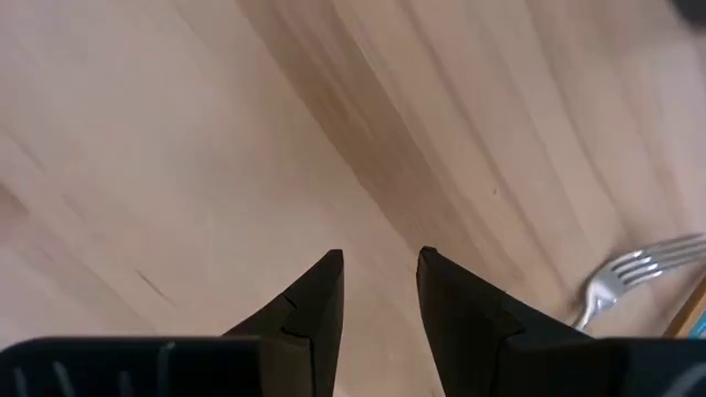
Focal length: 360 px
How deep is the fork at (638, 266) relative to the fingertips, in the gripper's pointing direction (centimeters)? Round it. 6 cm.
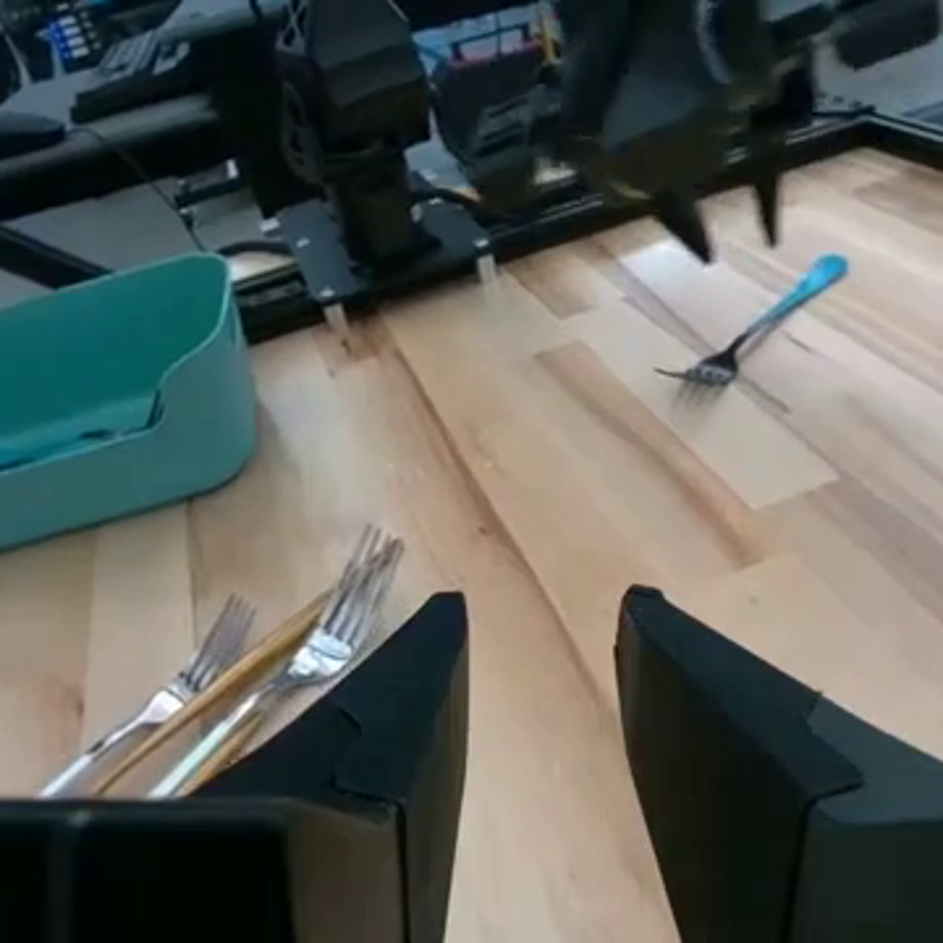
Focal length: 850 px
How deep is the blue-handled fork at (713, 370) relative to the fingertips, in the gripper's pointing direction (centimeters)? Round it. 33 cm.
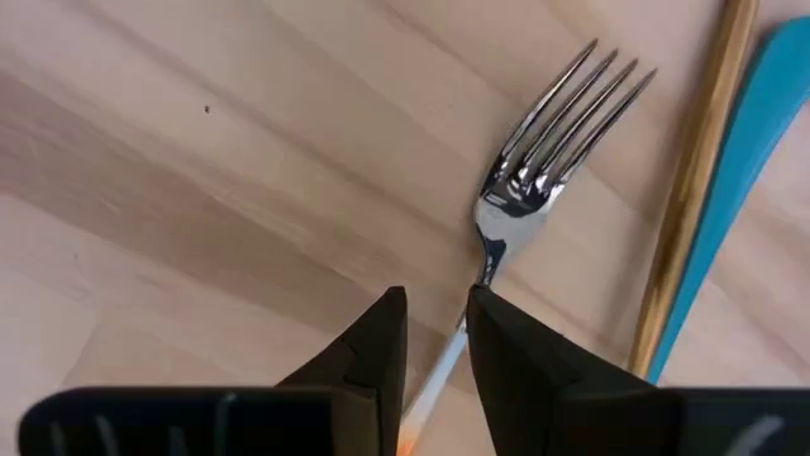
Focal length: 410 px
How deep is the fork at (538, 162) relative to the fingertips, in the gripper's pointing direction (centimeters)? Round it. 2 cm.
